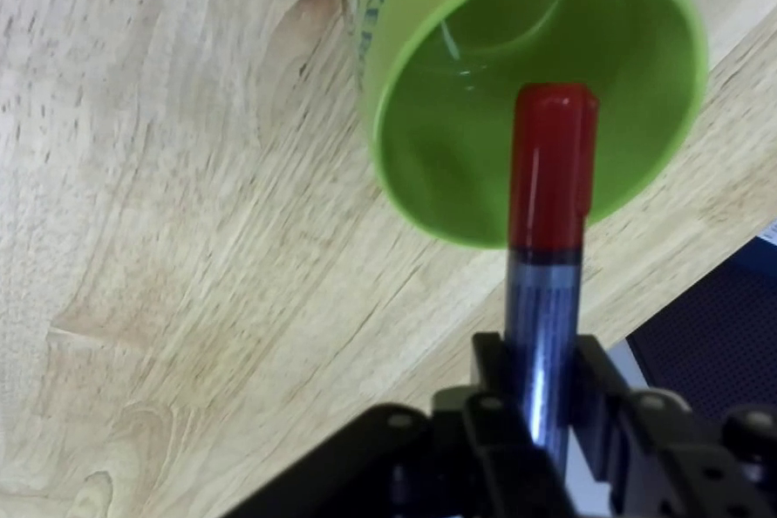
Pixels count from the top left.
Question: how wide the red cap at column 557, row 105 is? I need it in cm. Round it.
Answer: 2 cm

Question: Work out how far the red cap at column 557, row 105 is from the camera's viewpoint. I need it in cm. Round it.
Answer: 14 cm

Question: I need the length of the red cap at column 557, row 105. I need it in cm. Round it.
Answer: 4 cm

